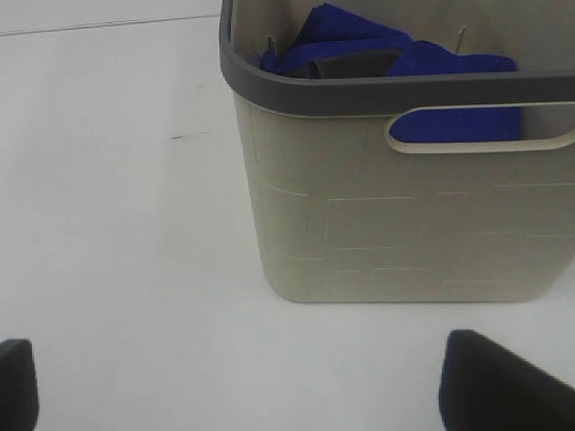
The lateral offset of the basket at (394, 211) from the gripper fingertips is 9.6 cm right.
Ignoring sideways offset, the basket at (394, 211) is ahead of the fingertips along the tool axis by 18.8 cm.
